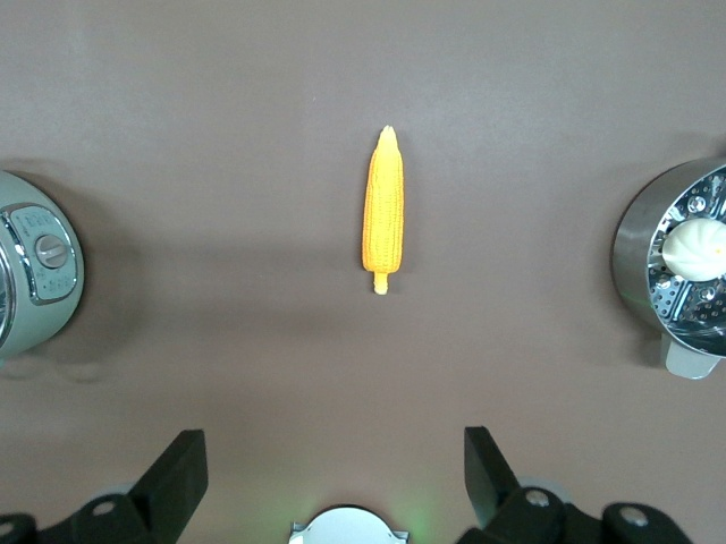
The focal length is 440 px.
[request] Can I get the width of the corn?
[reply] Best guess: 1.9 in.
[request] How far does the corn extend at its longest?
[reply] Probably 8.3 in.
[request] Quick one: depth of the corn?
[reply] Its depth is about 20.9 in.
